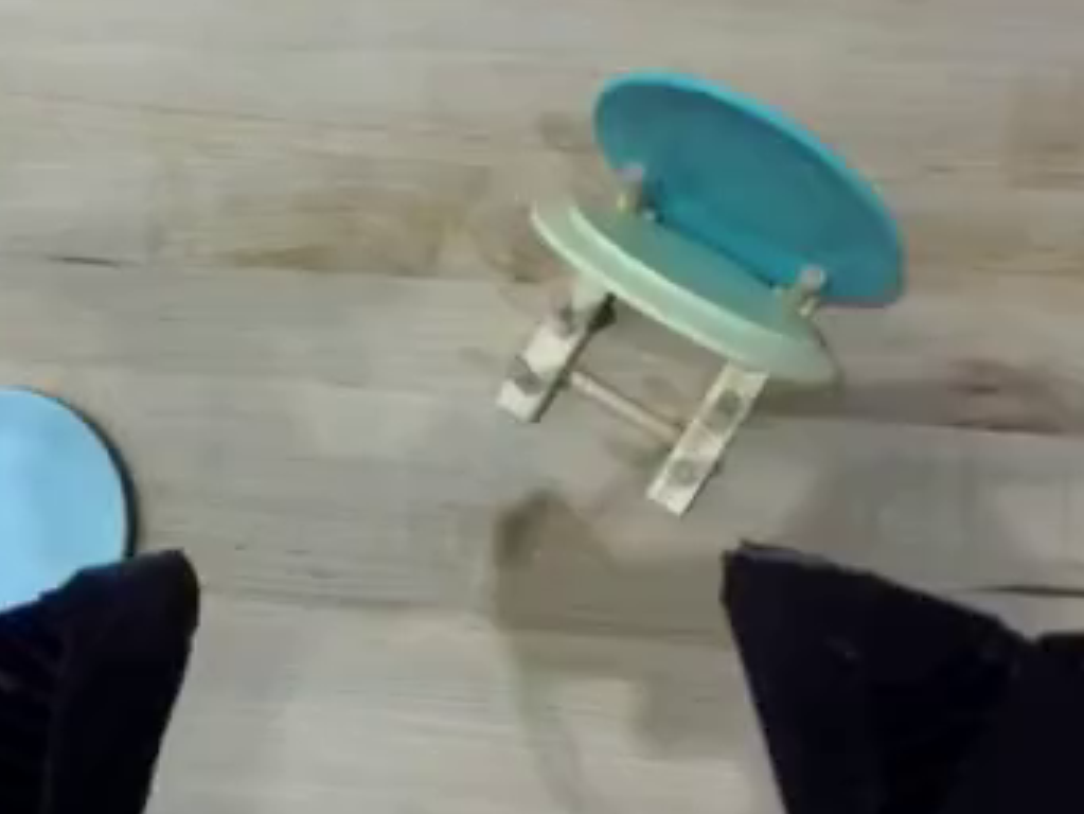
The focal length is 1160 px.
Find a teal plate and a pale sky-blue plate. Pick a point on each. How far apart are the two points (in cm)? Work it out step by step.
Teal plate: at (751, 189), depth ≈ 36.8 cm
Pale sky-blue plate: at (4, 513), depth ≈ 49.3 cm
Offset across the image ≈ 30.3 cm
Depth offset = 49.3 - 36.8 = 12.5 cm
Distance = √(offset across the image² + depth offset²) = √(30.3² + 12.5²) = 32.8 cm
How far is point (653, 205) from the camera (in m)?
0.41
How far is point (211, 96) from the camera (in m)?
0.48
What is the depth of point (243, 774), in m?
0.48
